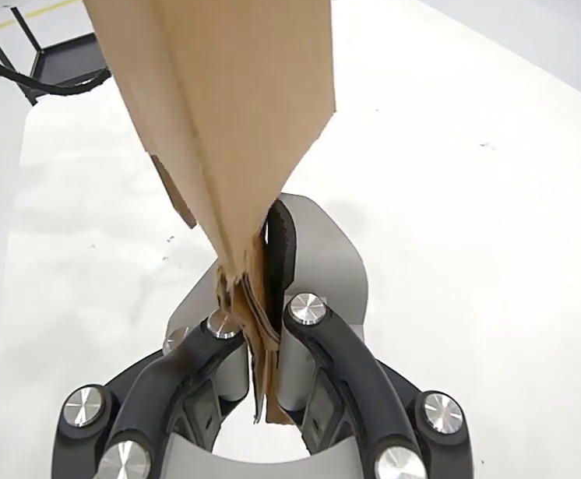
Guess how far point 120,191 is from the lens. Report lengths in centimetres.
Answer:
37.2
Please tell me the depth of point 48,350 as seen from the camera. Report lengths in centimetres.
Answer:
27.9
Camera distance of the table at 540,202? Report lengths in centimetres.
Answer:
30.5
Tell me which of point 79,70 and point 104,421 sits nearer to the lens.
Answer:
point 104,421
